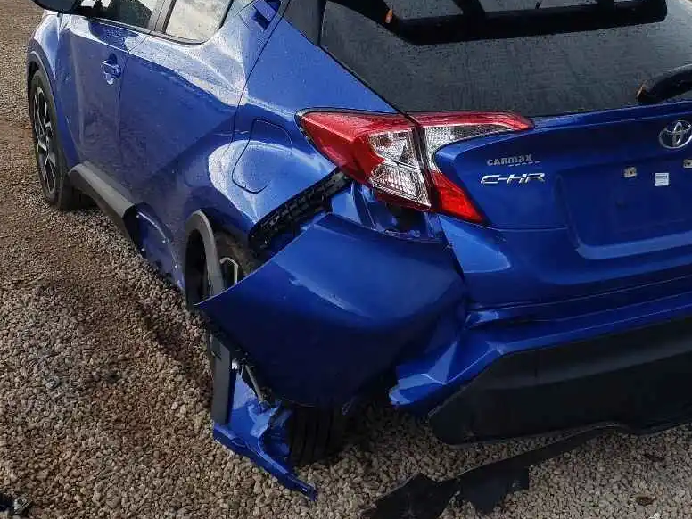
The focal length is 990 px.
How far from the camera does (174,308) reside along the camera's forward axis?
422 cm

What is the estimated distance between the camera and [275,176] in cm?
273

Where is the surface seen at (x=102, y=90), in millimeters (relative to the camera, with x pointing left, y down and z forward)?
(1008, -710, 4229)

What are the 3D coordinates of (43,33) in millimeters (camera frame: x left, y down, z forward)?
(1545, -1169, 5225)

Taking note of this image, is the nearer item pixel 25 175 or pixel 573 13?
pixel 573 13

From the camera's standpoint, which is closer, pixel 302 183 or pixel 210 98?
pixel 302 183

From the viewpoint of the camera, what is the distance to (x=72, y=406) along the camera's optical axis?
11.6 feet

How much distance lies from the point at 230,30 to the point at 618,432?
1.71m

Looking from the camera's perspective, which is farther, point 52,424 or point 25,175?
point 25,175

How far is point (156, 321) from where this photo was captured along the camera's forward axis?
413cm

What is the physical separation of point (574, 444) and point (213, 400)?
1091 millimetres

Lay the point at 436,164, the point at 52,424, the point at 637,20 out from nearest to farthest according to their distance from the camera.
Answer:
the point at 436,164 < the point at 637,20 < the point at 52,424

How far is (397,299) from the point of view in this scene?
2.47 metres

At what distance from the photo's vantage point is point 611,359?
2554mm

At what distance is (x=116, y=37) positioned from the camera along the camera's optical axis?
4.12 meters

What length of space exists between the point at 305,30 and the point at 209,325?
87cm

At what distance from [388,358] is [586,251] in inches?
22.7

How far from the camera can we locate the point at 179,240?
11.0ft

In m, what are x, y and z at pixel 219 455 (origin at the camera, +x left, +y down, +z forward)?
(0.39, 0.61, 3.23)

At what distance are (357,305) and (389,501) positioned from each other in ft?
2.42

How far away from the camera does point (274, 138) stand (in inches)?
109

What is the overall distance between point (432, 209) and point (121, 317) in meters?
2.10

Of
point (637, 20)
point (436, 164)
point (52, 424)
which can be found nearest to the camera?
point (436, 164)
